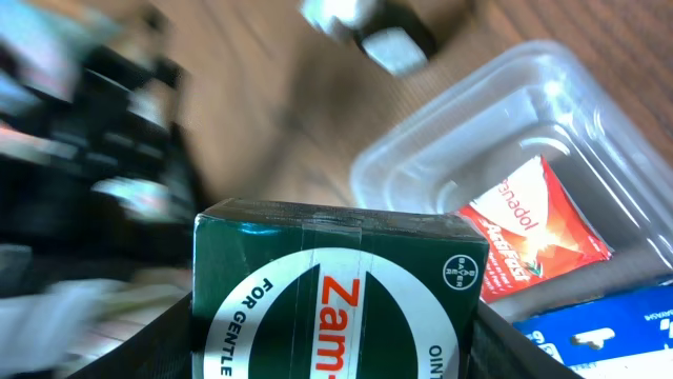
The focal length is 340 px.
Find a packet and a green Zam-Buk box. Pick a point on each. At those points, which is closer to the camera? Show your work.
Packet: pixel (527, 217), depth: about 20.4 cm
Green Zam-Buk box: pixel (338, 287), depth: about 7.3 cm
Comparison: 7.3 < 20.4
Closer: green Zam-Buk box
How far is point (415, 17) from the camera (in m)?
0.273
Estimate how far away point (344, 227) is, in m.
0.074
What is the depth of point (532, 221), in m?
0.202
